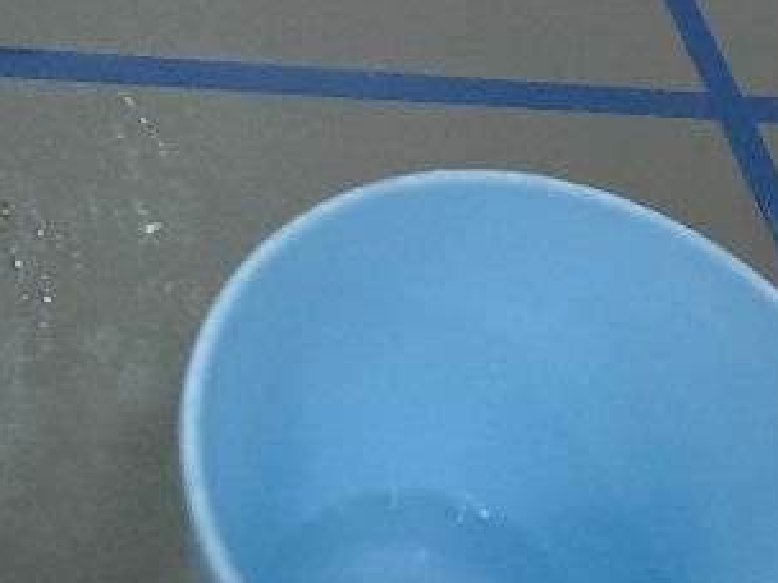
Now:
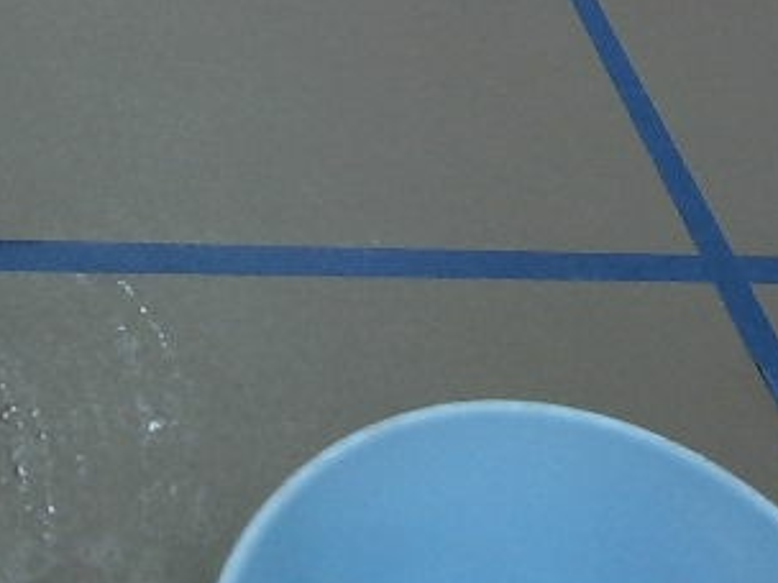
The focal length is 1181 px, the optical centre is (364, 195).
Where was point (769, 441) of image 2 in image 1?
[763, 270]
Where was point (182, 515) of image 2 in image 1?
[177, 311]
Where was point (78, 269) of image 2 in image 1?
[78, 78]
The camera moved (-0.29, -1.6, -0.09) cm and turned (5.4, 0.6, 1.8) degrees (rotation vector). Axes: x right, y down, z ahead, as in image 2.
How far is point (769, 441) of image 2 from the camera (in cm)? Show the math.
In image 1: (763, 270)
Lens distortion: small
Corrected for the turn = (763, 270) rotated by (-5.4, -0.6, -1.8) degrees = (757, 370)
Disparity in y = 370 - 441 = -71 px
Pixels from centre = 370 - 195 = 175 px
Depth = (focal length · move down - pixels from centre · move ahead) / disparity = (1181 · (-1.6) - 175 · (-0.09)) / (-71) = (-1889.6 - (-15.75)) / (-71) = -1873.85 / (-71) = 26.4 cm
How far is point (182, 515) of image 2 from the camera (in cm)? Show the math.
In image 1: (177, 311)
Lens distortion: small
Corrected for the turn = (177, 311) rotated by (-5.4, -0.6, -1.8) degrees = (167, 431)
Disparity in y = 431 - 515 = -84 px
Pixels from centre = 431 - 195 = 236 px
Depth = (focal length · move down - pixels from centre · move ahead) / disparity = (1181 · (-1.6) - 236 · (-0.09)) / (-84) = (-1889.6 - (-21.24)) / (-84) = -1868.36 / (-84) = 22.2 cm
